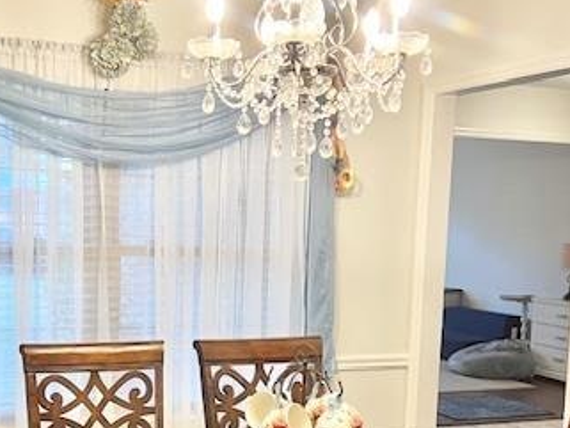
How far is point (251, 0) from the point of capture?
3.68m

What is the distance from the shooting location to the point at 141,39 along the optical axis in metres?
3.34

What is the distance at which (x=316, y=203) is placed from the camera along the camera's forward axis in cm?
373

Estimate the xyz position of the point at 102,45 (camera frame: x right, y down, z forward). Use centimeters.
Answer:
(-74, -68, 328)

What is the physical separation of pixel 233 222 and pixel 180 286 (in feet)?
1.21

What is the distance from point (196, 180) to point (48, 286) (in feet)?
2.57

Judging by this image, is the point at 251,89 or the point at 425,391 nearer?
the point at 251,89

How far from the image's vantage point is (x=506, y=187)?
8.95m

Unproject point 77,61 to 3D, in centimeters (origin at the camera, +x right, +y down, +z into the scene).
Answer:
(-84, -62, 328)

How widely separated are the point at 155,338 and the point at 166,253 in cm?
37

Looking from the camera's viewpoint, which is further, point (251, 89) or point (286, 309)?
point (286, 309)

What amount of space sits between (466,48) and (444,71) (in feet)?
0.52

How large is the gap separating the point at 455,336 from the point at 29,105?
6.12m

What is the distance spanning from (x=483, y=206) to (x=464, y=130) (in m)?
4.46

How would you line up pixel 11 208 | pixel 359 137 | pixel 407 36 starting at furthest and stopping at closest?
pixel 359 137
pixel 11 208
pixel 407 36

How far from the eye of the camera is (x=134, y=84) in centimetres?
339

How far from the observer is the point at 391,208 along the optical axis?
4001 mm

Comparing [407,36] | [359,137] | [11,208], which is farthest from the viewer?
[359,137]

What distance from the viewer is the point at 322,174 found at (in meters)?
3.74

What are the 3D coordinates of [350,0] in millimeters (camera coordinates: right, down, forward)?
(167, -560, 2256)

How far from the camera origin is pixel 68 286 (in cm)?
321

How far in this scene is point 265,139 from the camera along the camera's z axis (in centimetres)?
364
